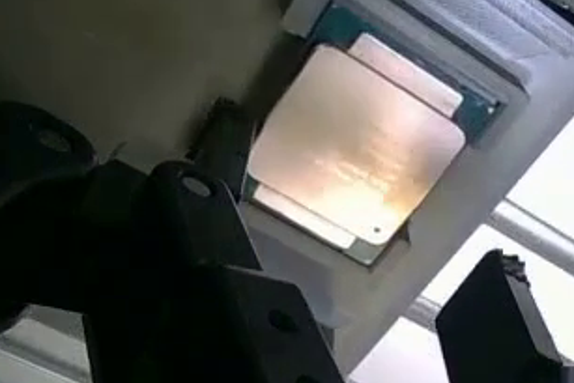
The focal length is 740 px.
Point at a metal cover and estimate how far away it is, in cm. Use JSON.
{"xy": [352, 146], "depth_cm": 17.2}
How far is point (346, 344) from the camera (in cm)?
22.1
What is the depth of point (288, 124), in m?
0.169
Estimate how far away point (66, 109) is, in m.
0.182
